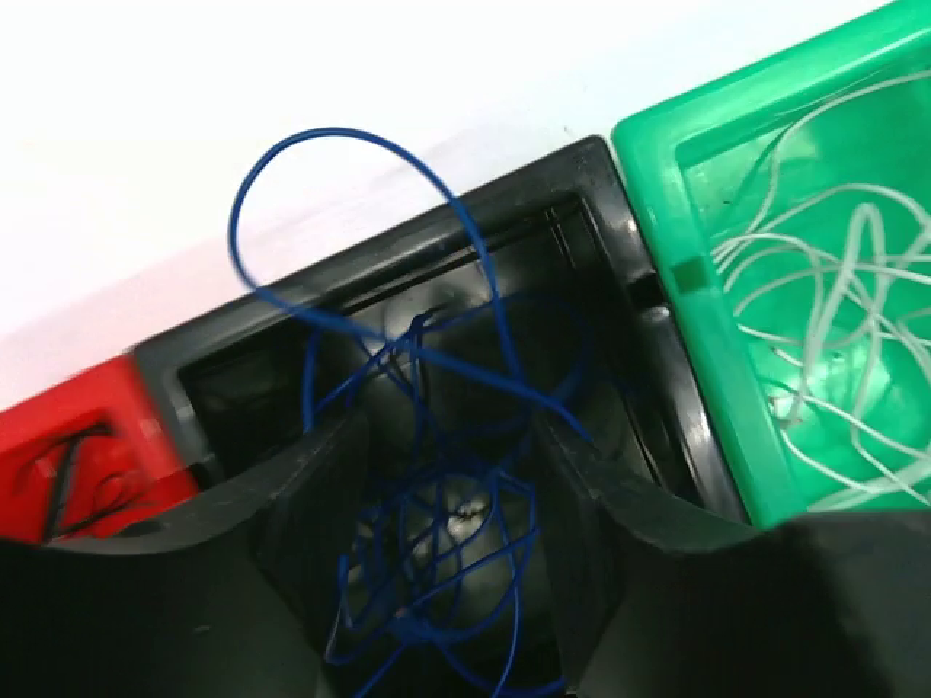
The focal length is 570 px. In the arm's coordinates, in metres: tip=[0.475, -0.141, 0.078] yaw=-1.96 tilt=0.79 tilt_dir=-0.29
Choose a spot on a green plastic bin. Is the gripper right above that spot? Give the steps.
Green plastic bin: at (693, 153)
Where the gripper would land: (468, 388)
Error right in the image ≈ 0.056 m
Error up in the image ≈ 0.062 m
Image right, in the arm's axes = (cos(yaw), sin(yaw)) = (cos(-1.96), sin(-1.96)) = (-0.379, -0.925)
Image up, in the arm's axes = (-sin(yaw), cos(yaw)) = (0.925, -0.379)
Move = error right × image right + error up × image up = 0.056 × (-0.379, -0.925) + 0.062 × (0.925, -0.379) = (0.036, -0.075) m
Target = tip + move = (0.475, -0.141) + (0.036, -0.075) = (0.511, -0.216) m
Length of the move = √(0.036² + (-0.075)²) = 0.083 m
Lined up (within 0.02 m)? 0.083 ≥ 0.02, so no
